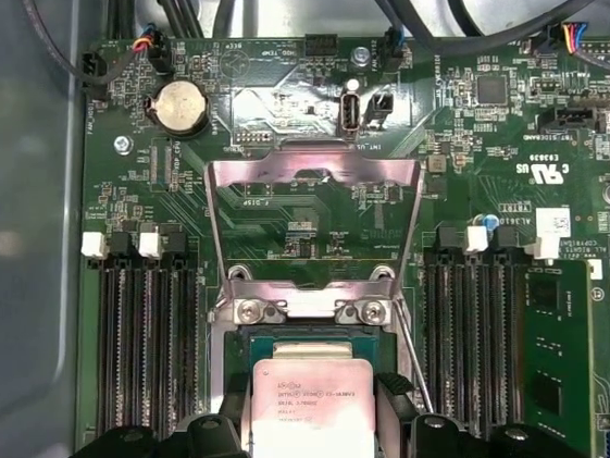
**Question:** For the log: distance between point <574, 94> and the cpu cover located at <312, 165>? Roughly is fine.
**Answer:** 108mm

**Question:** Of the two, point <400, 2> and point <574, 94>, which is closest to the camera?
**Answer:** point <400, 2>

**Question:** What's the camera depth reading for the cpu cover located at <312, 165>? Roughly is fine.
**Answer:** 169mm

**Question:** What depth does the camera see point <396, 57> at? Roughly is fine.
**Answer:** 162mm

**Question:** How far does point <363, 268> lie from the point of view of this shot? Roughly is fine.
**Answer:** 167mm

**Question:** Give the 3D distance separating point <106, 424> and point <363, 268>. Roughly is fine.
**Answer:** 115mm

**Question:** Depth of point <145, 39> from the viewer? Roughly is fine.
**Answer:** 149mm

